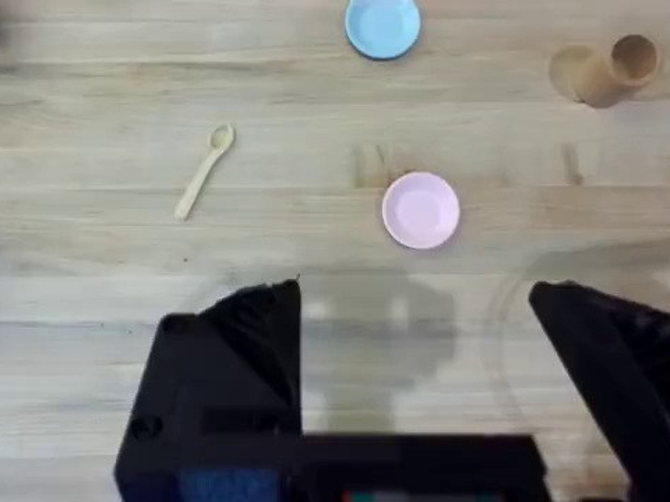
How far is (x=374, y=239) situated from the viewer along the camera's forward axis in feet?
1.750

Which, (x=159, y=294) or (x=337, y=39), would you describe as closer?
(x=159, y=294)

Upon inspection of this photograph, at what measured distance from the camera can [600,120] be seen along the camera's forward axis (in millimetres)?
559

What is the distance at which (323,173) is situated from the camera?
1.759 feet

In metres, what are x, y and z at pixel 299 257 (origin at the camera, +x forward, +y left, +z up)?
(0.527, 0.037, -0.007)

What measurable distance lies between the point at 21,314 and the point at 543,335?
0.536m

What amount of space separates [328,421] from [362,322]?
10.6cm

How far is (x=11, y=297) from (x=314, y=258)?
0.316 metres

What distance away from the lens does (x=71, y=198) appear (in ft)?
1.698

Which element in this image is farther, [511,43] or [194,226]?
[511,43]

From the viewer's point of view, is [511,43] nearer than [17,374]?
No

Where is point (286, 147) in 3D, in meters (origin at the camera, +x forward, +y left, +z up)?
(0.536, 0.051, 0.110)

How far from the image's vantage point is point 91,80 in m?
0.530

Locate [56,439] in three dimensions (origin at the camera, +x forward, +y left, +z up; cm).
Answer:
(49.6, 28.2, -19.2)

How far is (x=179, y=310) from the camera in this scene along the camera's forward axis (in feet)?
1.684

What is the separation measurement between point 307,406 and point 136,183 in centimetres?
29.2

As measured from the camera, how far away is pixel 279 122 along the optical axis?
0.538 meters

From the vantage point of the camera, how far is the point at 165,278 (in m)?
0.516

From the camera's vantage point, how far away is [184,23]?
542 mm

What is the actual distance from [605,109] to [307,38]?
1.065 feet

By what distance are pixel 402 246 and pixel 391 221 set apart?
1.17 inches
